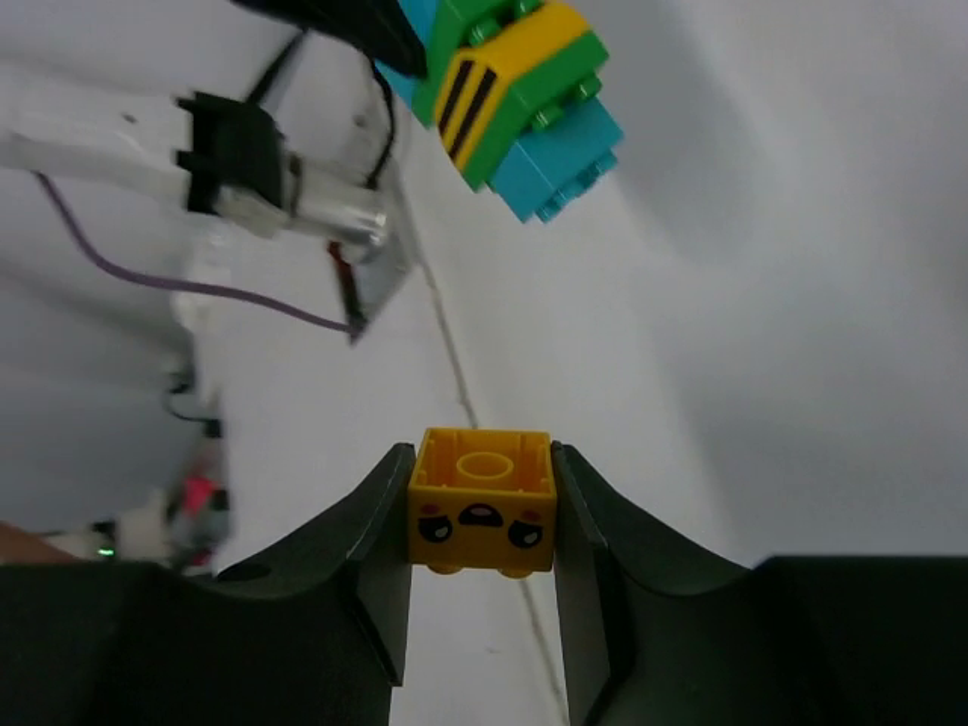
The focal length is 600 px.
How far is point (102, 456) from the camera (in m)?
1.43
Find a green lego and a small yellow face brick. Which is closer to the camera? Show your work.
Green lego: pixel (560, 83), depth ≈ 16.2 cm
Small yellow face brick: pixel (481, 498), depth ≈ 12.0 cm
Depths: 12.0 < 16.2
Closer: small yellow face brick
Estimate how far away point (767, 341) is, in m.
0.26
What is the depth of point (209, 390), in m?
0.92
